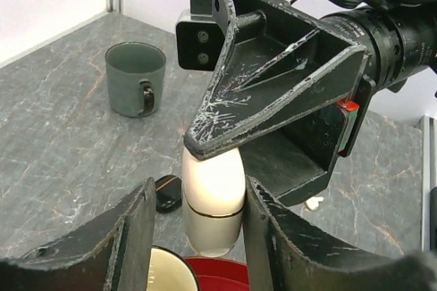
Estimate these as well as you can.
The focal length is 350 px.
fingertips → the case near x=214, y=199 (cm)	2.8
